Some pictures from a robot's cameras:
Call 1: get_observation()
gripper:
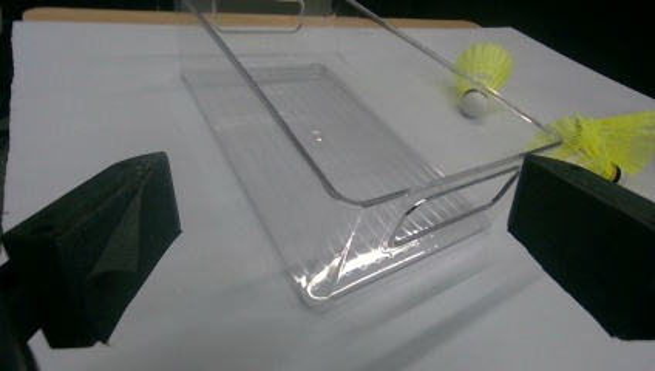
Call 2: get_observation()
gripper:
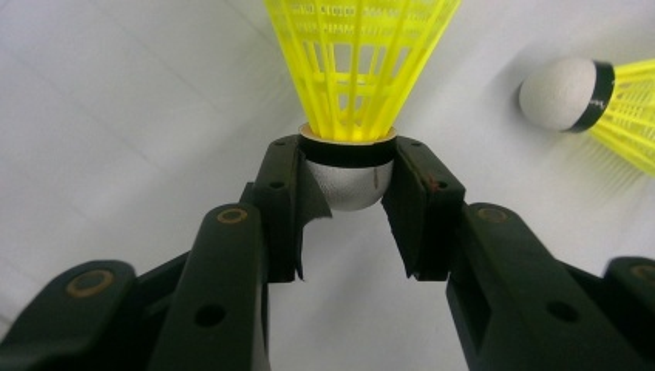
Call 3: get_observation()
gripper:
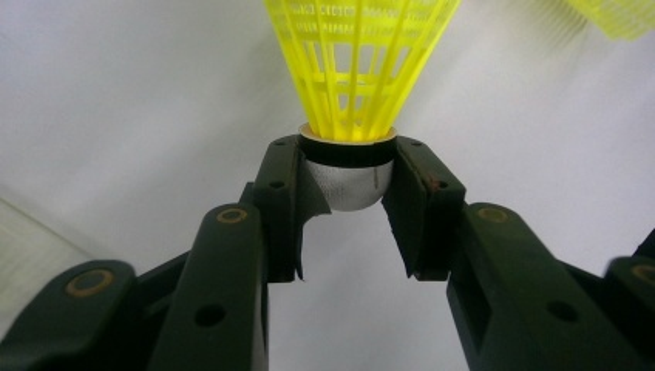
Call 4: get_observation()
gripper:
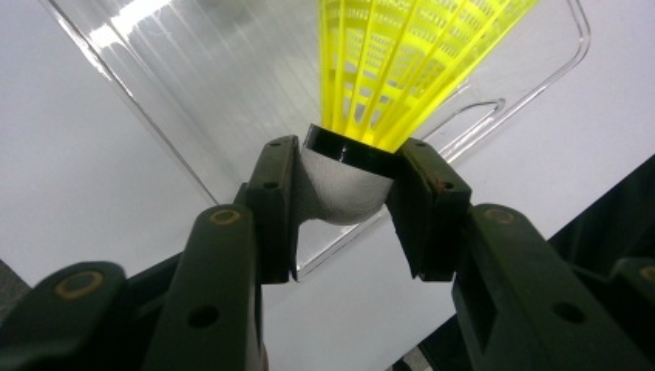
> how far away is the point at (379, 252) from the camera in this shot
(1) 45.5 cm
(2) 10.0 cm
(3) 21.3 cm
3
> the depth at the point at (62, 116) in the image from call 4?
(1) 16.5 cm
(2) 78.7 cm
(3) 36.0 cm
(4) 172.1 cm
1
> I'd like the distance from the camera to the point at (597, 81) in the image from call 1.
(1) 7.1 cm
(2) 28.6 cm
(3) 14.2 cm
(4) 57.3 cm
4
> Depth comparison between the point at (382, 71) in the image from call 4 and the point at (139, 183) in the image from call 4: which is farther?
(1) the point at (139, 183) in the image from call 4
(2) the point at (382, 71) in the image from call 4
1
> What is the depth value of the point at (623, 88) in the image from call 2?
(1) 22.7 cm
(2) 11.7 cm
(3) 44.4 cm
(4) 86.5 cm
2
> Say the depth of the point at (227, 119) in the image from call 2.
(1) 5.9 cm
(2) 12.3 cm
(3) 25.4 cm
2
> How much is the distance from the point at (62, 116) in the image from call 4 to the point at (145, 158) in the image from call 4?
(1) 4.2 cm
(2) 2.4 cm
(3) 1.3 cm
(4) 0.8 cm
1
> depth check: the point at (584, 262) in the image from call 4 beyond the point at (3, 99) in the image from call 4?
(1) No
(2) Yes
2
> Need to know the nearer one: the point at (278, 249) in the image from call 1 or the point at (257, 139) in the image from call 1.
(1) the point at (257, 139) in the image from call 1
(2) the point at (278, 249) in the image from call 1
2
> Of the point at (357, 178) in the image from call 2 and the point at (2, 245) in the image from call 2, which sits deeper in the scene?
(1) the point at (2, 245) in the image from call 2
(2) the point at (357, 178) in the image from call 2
1
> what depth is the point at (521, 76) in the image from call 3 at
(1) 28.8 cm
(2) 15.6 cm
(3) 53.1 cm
2
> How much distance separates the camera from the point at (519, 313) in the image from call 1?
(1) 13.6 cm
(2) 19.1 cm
2
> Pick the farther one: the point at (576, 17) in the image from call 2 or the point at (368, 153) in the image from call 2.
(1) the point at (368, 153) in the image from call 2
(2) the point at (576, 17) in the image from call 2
2
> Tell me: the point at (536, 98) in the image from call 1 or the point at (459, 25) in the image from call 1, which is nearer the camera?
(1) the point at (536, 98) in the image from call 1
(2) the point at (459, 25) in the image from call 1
1
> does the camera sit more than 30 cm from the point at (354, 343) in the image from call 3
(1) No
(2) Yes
1
